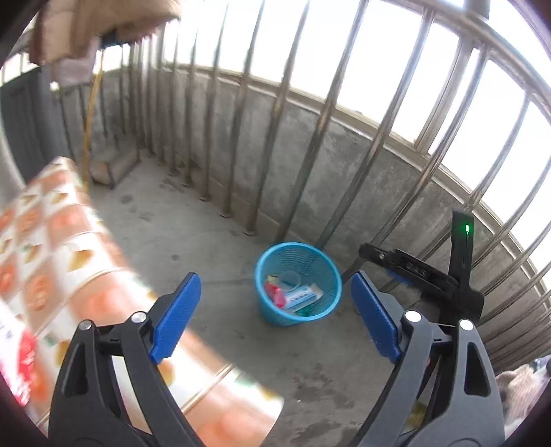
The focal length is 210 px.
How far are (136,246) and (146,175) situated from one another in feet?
1.665

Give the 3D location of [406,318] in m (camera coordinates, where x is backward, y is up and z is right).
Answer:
(-0.066, -0.039, 0.051)

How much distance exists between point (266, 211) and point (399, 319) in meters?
0.939

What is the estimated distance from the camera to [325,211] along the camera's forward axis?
0.815 m

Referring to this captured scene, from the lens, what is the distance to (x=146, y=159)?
1164 millimetres

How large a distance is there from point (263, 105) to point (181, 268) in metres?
0.692

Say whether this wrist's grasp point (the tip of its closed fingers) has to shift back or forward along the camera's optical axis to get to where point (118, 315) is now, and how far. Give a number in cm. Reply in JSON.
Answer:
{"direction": "forward", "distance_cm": 4.7}

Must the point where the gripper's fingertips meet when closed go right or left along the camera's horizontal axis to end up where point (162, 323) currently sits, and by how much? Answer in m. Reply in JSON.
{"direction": "left", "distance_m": 0.044}

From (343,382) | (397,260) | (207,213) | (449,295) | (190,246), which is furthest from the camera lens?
(207,213)

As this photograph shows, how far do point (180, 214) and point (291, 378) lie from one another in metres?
0.828

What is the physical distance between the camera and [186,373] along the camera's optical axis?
161 millimetres

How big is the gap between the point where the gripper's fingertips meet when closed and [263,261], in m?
0.469

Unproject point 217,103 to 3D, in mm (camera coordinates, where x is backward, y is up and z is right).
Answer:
(-764, 482, -246)

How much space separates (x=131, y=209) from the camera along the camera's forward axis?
868 millimetres

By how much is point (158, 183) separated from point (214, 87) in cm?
64.1

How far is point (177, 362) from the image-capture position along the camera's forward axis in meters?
0.168

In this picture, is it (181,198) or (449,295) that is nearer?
(449,295)

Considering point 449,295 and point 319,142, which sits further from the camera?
point 319,142

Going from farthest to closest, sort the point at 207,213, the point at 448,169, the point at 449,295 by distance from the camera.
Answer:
1. the point at 207,213
2. the point at 448,169
3. the point at 449,295

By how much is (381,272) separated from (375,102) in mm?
629

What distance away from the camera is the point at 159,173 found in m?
1.092

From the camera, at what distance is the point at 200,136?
87.6 centimetres

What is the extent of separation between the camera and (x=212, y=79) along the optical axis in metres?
0.625

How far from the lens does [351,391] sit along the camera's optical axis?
525mm

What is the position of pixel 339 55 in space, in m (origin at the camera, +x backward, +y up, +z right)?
(-0.427, 0.440, 0.168)

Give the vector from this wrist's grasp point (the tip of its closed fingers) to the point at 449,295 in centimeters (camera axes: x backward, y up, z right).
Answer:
(-0.3, -3.4, 15.5)

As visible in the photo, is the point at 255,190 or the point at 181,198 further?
the point at 181,198
